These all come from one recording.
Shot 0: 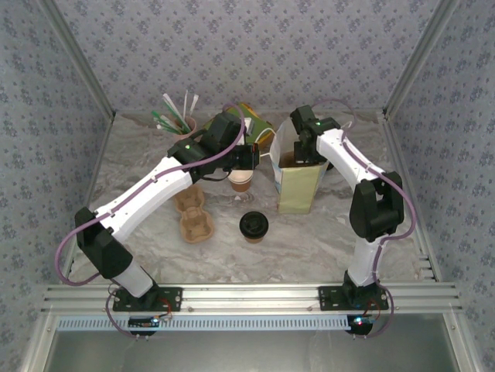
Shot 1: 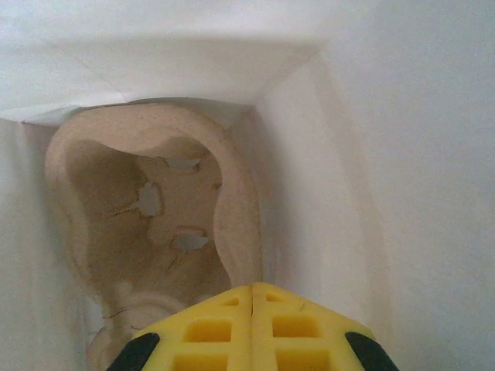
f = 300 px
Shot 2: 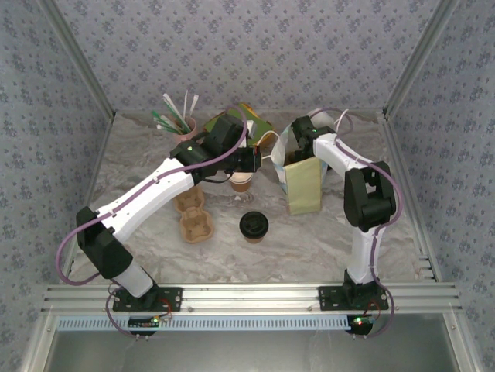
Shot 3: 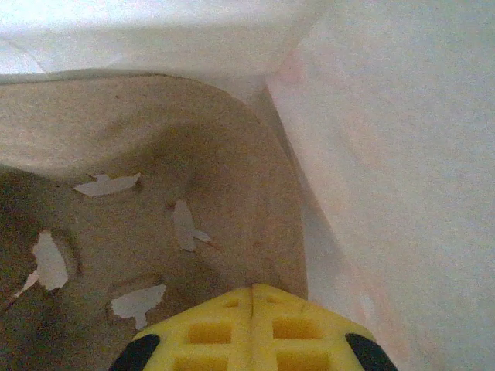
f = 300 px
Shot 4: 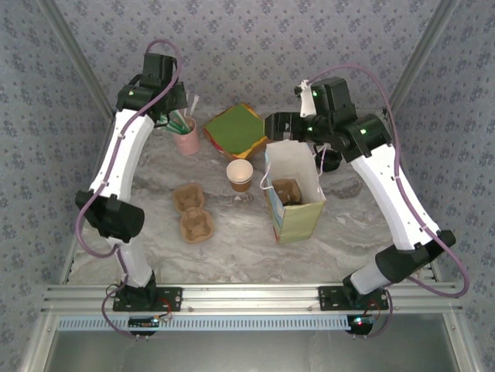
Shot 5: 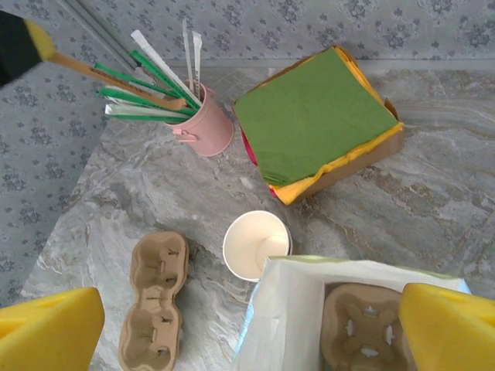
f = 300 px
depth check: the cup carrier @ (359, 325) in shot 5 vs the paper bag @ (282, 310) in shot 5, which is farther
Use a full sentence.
Between the cup carrier @ (359, 325) in shot 5 and the paper bag @ (282, 310) in shot 5, the more distant from the lens is the cup carrier.
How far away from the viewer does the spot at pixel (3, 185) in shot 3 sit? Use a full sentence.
The camera's distance to the spot at pixel (3, 185) in shot 3 comes out to 0.095 m.
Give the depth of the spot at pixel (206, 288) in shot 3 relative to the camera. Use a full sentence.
The distance between the lens and the spot at pixel (206, 288) in shot 3 is 0.112 m.
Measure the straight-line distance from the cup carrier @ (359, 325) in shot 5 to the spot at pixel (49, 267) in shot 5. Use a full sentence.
In the real scene, the cup carrier @ (359, 325) in shot 5 and the spot at pixel (49, 267) in shot 5 are separated by 0.628 m, point to point.
